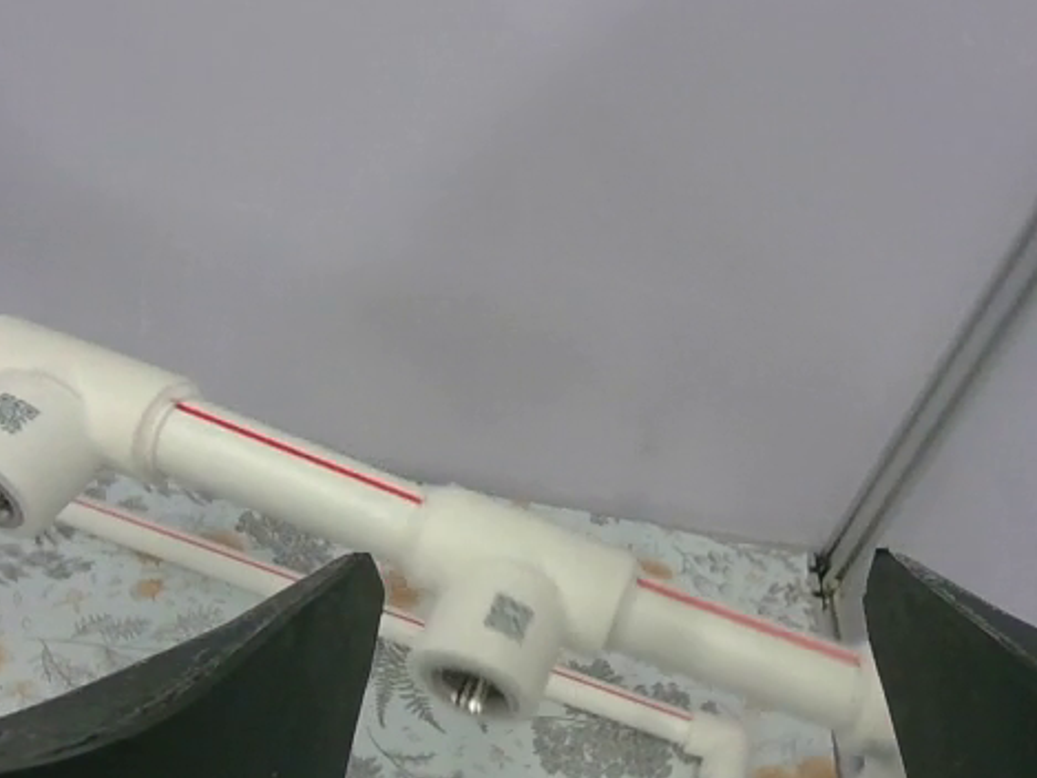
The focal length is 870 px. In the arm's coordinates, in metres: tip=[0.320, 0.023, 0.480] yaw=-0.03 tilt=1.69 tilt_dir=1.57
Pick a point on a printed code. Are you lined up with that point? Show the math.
Printed code: pixel (9, 412)
Spot straight below the gripper: below the image
Gap right in the image ≈ -0.154 m
Gap up in the image ≈ 0.086 m
Image right, in the arm's axes = (cos(yaw), sin(yaw)) = (cos(-0.03), sin(-0.03)) = (1.000, -0.030)
Image up, in the arm's axes = (-sin(yaw), cos(yaw)) = (0.030, 1.000)
Move = gap right * image right + gap up * image up = -0.154 * (1.000, -0.030) + 0.086 * (0.030, 1.000) = (-0.151, 0.091) m
Target = tip + move = (0.320, 0.023) + (-0.151, 0.091) = (0.169, 0.114) m
Length of the move = sqrt((-0.151)^2 + 0.091^2) = 0.176 m
Lined up (within 0.02 m)? 0.176 >= 0.02, so no
